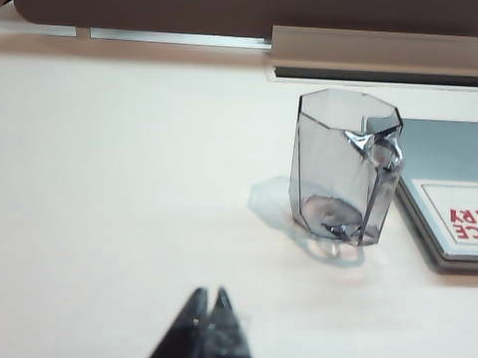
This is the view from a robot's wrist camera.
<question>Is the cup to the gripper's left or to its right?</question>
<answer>Right, as far as I can tell.</answer>
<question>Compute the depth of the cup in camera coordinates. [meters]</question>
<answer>Its depth is about 0.312 metres.</answer>
